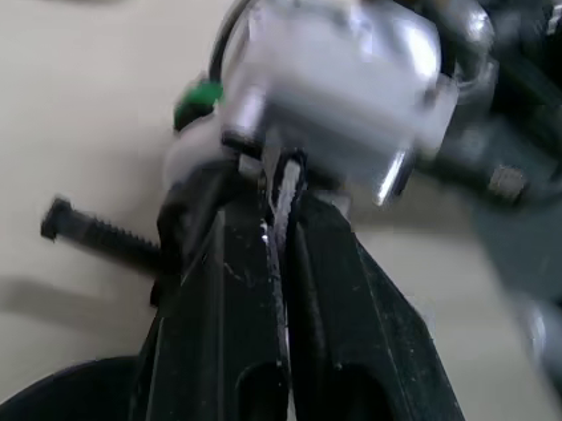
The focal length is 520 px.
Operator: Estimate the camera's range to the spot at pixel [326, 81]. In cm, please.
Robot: 10.6 centimetres
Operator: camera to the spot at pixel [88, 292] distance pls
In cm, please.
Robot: 18.9 centimetres
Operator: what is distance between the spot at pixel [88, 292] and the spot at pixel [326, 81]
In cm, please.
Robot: 12.9 centimetres
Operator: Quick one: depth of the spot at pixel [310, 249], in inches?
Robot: 2.9 inches
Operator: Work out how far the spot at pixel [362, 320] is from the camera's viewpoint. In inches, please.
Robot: 2.6 inches
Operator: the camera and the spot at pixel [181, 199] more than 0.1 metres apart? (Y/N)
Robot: Y
